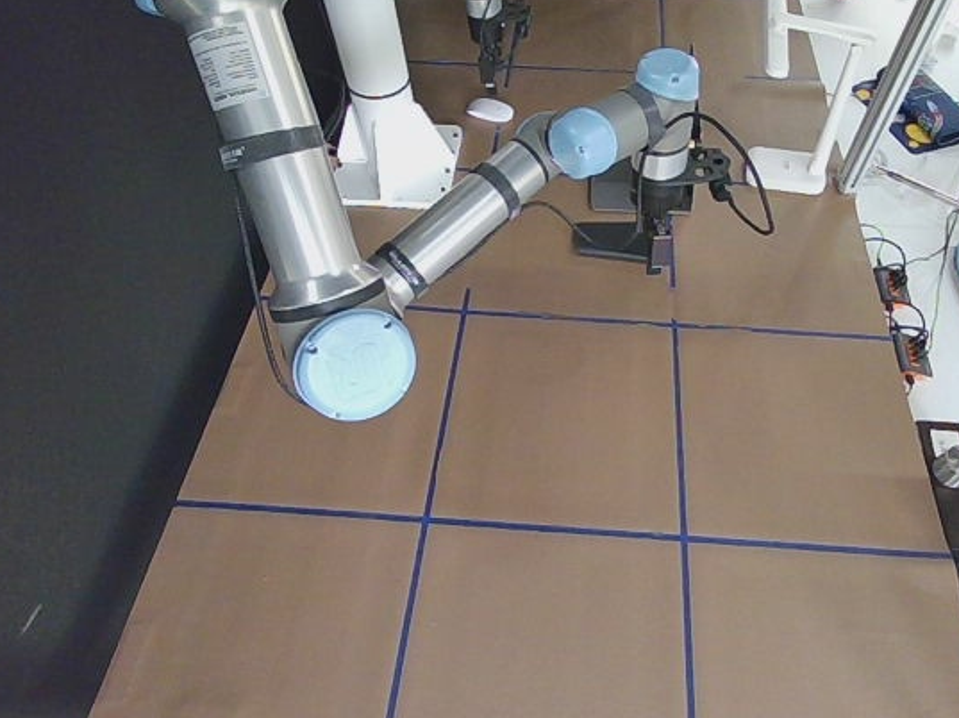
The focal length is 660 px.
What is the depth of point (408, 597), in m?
0.960
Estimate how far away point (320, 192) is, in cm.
62.0
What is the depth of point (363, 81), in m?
1.249
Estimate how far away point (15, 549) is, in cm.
83.8
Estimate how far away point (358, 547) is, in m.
1.001
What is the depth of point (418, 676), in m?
0.900
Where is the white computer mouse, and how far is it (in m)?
(486, 108), 1.580 m
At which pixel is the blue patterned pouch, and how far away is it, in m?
(929, 115), 1.722 m
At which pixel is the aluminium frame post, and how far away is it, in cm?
(849, 179), 141.2 cm
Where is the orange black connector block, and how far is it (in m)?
(908, 324), 1.362 m
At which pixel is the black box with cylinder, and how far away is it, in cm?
(954, 465), 108.5 cm
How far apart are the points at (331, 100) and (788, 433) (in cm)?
110.6
